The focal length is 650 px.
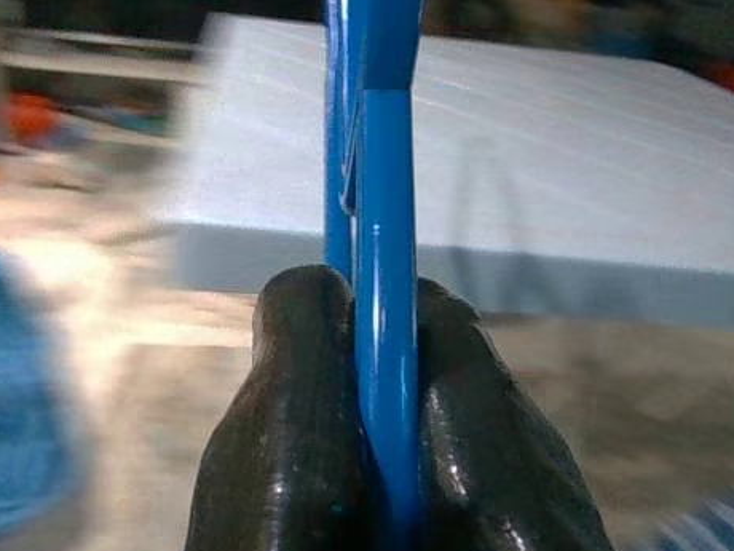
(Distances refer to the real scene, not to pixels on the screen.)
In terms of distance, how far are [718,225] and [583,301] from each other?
0.156m

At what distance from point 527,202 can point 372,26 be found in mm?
402

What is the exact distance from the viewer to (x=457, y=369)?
2.73 inches

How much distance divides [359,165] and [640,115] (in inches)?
32.21

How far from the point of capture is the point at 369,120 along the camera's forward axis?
0.079 meters

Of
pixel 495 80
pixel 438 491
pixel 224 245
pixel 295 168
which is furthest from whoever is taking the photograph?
pixel 495 80

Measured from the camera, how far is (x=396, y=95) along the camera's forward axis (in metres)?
0.081

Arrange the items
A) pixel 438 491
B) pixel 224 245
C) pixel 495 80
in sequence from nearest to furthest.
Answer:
pixel 438 491
pixel 224 245
pixel 495 80

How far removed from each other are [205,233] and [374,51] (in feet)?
0.946

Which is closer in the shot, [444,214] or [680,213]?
[444,214]

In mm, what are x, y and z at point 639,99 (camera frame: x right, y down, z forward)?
(365, -237, 888)

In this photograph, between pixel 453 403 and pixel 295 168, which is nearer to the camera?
pixel 453 403

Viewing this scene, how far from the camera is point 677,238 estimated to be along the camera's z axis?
1.479ft

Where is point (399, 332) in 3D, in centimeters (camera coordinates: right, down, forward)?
(0.3, 0.6, 6.8)

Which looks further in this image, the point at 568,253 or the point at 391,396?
the point at 568,253

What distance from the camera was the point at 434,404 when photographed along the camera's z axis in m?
0.066

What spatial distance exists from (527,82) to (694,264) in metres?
0.514

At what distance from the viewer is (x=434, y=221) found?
0.406 m

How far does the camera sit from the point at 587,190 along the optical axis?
1.670 ft

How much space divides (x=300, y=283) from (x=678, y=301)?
15.43 inches

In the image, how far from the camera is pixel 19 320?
42.4cm

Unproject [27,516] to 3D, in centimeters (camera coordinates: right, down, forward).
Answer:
(-19.2, 13.6, 35.4)

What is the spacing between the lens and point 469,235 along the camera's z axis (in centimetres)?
39.5
